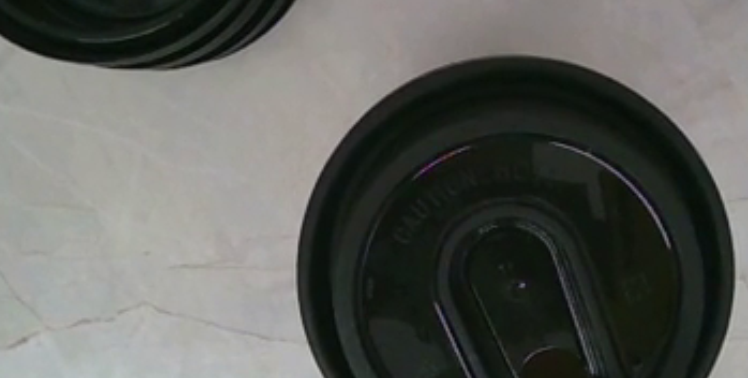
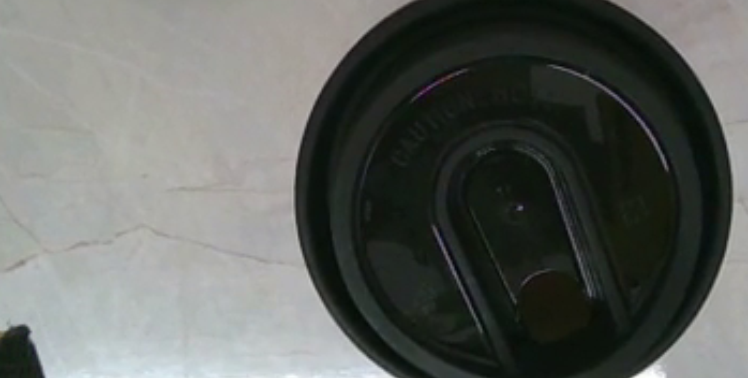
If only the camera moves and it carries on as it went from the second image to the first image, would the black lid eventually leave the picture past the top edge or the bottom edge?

The bottom edge.

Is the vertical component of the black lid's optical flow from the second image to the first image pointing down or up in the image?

Down.

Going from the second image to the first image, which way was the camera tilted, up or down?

Up.

